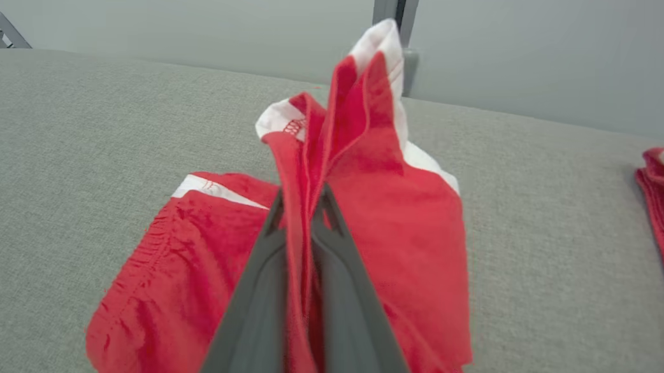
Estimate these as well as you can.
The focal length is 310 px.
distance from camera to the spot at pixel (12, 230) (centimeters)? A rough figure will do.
21cm.
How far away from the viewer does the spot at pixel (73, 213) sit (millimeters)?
216mm.
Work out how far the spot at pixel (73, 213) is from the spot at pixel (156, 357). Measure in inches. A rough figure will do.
6in.
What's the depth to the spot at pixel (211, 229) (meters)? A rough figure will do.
0.16m.
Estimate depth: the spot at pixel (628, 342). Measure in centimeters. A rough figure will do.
18cm.
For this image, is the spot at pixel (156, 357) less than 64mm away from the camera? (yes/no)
No.
